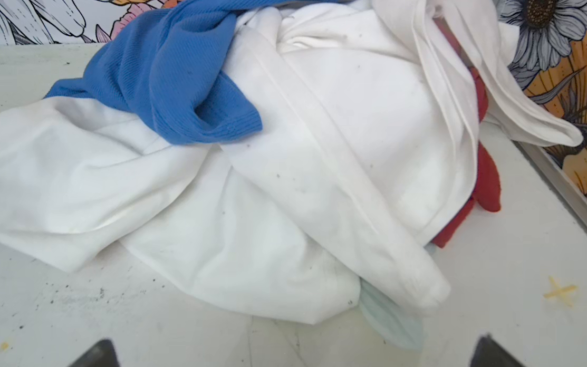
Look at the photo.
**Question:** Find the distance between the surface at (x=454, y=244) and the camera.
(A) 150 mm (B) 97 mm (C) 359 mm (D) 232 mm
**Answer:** D

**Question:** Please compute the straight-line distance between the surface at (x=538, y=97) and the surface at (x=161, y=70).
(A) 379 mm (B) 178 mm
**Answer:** A

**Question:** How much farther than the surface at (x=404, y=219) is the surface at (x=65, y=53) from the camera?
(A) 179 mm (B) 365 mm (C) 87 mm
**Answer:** A

